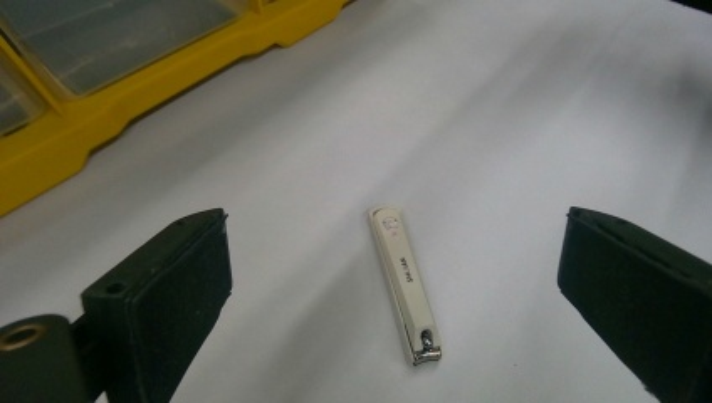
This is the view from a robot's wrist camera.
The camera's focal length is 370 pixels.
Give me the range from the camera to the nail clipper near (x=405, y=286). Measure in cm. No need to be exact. About 15 centimetres
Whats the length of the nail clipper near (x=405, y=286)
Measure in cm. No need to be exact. About 7 centimetres
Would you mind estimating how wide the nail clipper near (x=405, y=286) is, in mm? About 14 millimetres
